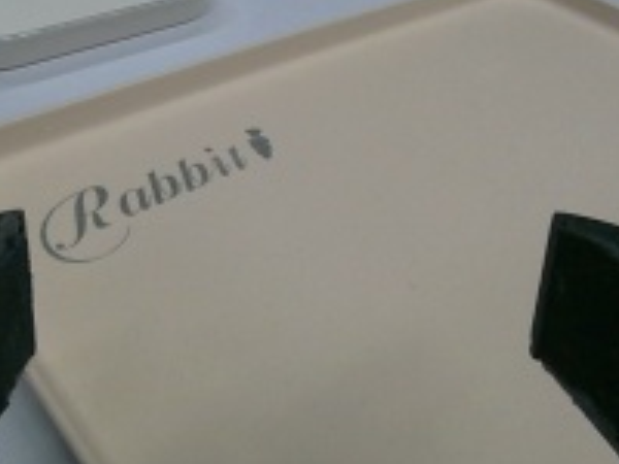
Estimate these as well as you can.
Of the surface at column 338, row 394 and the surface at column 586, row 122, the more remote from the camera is the surface at column 586, row 122.
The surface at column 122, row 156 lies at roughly 0.253 metres from the camera.
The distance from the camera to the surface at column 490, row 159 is 0.292 metres.
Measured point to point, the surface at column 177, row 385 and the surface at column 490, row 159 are 0.171 metres apart.
